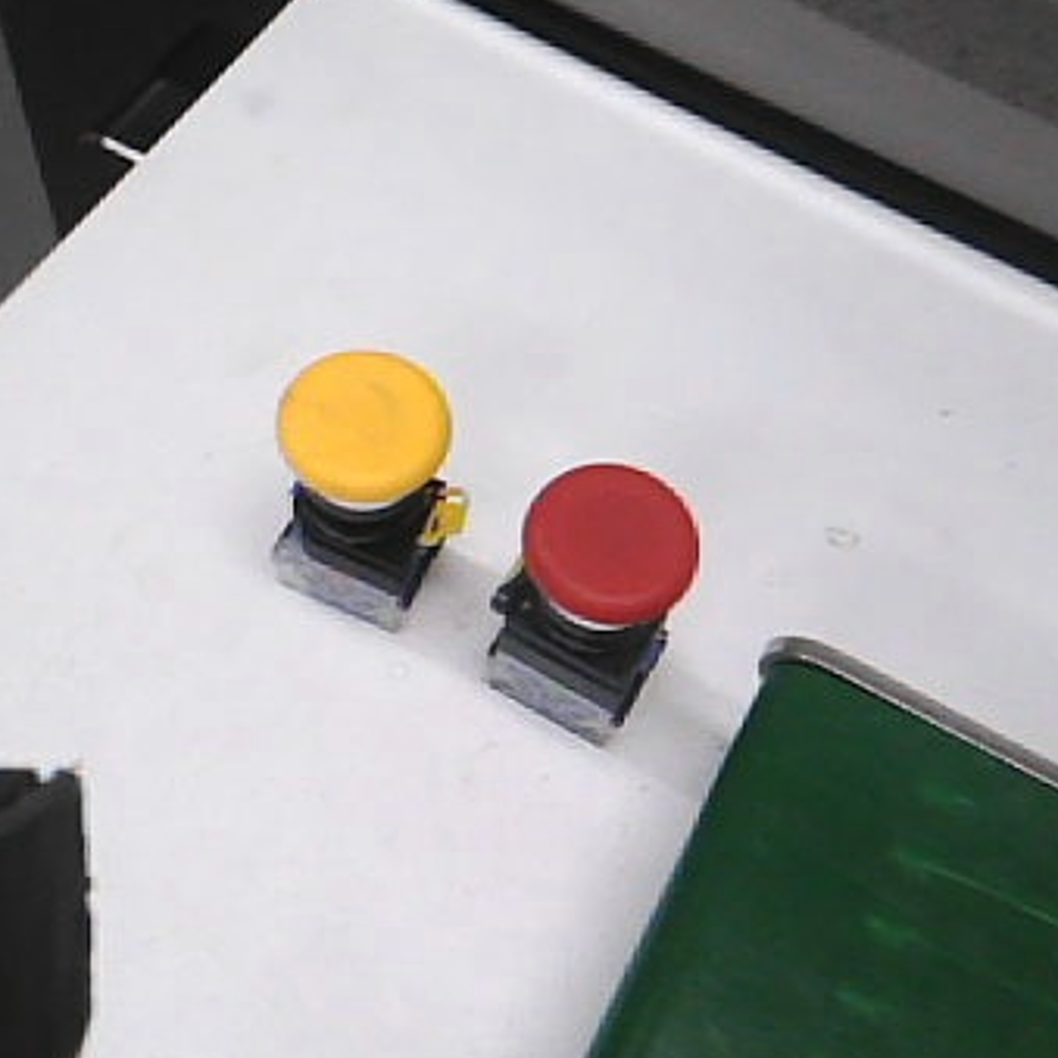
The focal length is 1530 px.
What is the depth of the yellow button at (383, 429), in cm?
33.1
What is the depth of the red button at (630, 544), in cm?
32.3
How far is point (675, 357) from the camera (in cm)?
44.2
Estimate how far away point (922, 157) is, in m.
0.471
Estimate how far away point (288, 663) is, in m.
0.381
